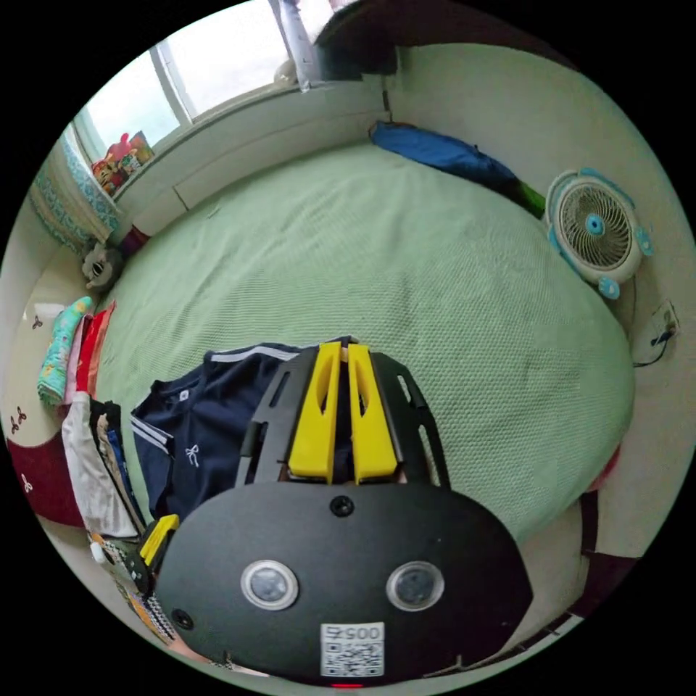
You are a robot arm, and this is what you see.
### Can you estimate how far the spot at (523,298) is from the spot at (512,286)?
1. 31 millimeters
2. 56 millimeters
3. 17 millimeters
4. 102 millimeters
1

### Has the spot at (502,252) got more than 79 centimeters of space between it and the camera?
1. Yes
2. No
2

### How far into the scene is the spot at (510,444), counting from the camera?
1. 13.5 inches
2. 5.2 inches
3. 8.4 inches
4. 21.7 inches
3

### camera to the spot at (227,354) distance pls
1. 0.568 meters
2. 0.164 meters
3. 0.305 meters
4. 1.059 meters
3

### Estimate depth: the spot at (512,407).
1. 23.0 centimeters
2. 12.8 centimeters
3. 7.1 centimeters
1

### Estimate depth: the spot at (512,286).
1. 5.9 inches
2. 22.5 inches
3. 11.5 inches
3

